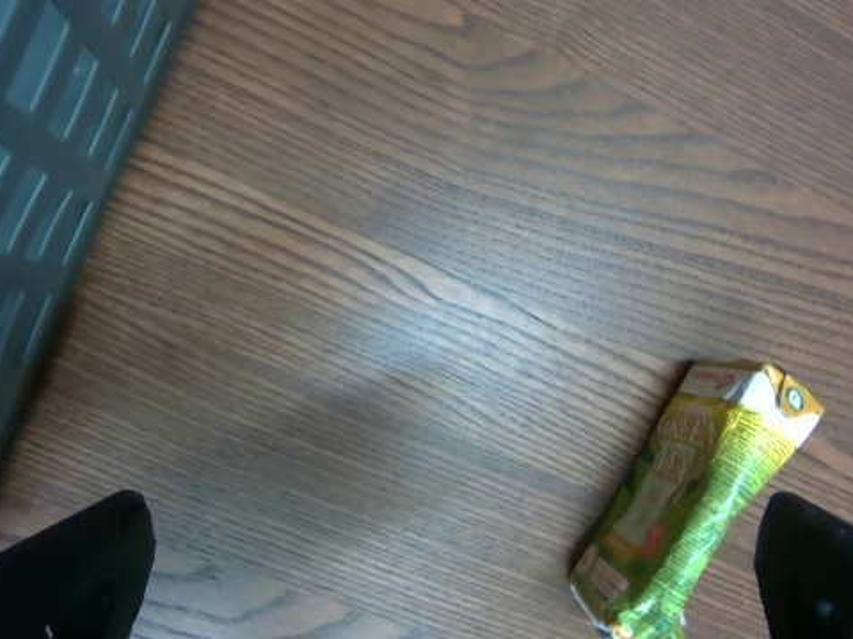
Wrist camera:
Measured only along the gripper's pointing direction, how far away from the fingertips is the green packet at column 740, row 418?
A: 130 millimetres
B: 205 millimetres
A
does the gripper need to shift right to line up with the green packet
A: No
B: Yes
B
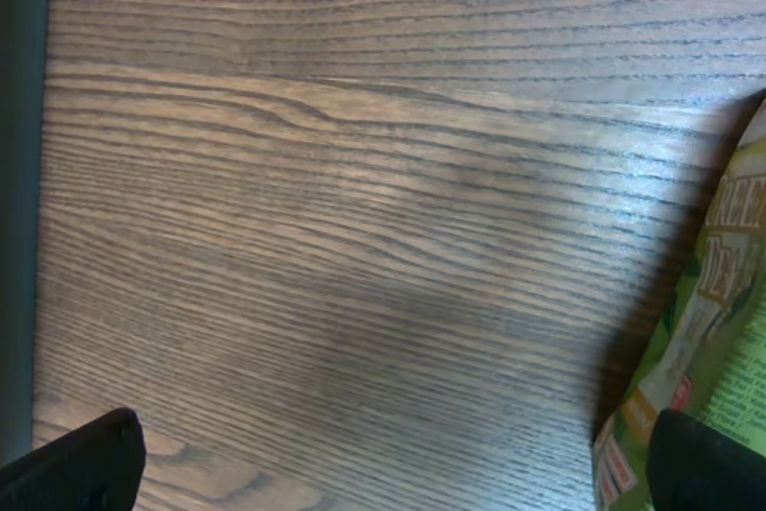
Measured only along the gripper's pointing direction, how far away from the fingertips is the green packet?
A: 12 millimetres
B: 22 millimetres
A
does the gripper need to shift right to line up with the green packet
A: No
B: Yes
B
